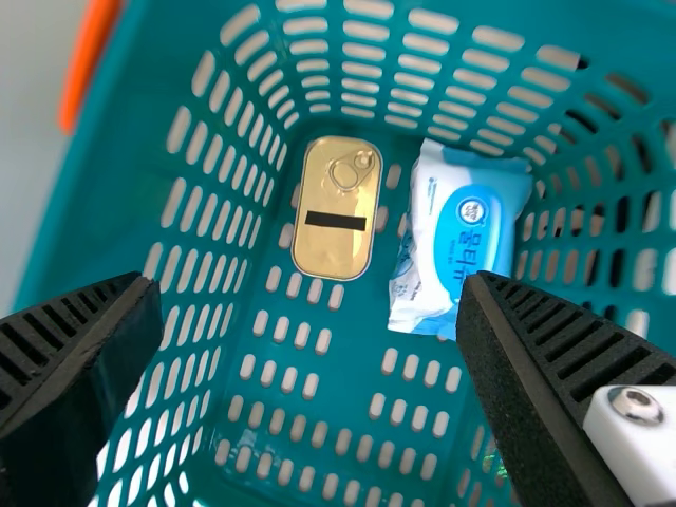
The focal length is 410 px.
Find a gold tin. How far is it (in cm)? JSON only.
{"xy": [336, 207], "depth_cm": 29.5}
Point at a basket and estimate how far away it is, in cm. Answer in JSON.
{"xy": [107, 180], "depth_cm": 15.3}
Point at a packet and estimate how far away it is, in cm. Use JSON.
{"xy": [459, 238], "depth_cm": 28.5}
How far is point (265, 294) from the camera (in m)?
0.342
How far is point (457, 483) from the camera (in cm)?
31.0
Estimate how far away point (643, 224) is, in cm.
20.4
